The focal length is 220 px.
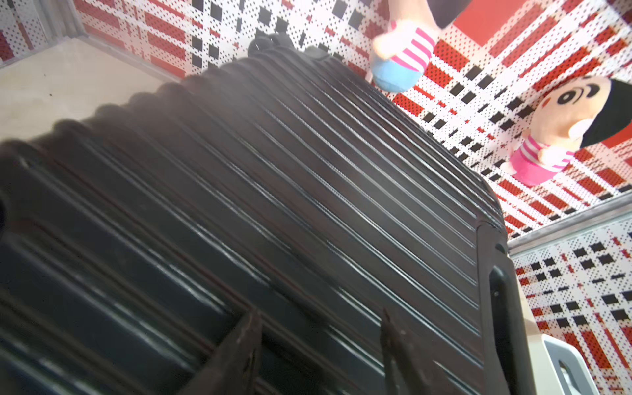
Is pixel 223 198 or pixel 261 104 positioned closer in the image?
pixel 223 198

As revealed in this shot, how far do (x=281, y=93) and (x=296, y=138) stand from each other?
1.75 inches

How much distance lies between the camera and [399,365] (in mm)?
68

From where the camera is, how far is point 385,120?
0.233 meters

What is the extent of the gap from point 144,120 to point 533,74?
53.6cm

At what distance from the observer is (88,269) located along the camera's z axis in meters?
0.079

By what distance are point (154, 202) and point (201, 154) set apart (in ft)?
0.112

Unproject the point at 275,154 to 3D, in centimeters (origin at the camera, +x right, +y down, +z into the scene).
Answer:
(-2.8, -2.5, 14.5)

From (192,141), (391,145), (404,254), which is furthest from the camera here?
(391,145)

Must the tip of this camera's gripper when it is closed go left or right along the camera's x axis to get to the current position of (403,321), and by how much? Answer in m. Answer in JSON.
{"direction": "right", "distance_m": 0.051}

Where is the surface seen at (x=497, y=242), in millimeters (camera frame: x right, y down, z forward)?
(178, 44, 217)

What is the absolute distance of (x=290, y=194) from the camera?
136 millimetres

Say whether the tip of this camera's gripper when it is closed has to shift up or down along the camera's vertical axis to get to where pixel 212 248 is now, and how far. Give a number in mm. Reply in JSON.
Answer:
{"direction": "up", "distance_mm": 28}

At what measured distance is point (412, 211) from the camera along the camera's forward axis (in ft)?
0.586

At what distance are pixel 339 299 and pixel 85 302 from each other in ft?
0.333

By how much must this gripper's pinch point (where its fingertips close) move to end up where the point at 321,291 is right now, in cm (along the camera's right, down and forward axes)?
(0.2, -0.3, 2.0)

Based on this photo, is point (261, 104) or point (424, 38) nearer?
point (261, 104)

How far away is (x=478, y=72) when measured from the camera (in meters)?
0.380

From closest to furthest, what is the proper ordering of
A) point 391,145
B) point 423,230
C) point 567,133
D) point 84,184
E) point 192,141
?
point 84,184, point 192,141, point 423,230, point 391,145, point 567,133

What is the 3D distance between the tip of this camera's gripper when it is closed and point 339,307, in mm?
24

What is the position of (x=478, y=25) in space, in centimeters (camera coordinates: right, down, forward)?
(24.4, -24.0, 33.3)

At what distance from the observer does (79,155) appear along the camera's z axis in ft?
0.305

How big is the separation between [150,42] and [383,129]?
1.520 feet

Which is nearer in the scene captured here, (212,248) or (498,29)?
(212,248)

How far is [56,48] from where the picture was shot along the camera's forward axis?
1.088 ft

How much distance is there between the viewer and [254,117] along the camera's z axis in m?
0.153

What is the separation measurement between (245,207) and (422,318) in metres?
0.124
